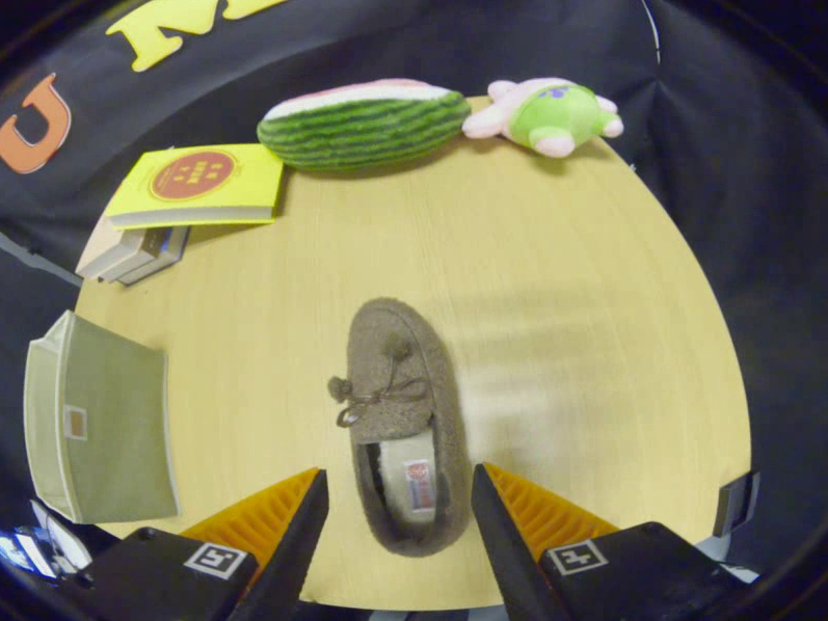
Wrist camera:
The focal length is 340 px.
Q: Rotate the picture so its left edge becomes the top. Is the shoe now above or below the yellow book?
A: Below
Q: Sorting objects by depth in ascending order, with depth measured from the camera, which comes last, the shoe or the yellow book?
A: The yellow book
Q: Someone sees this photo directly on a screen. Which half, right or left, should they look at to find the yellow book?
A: Left
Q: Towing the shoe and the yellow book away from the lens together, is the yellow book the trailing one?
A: No
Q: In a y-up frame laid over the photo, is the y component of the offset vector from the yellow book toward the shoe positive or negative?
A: Negative
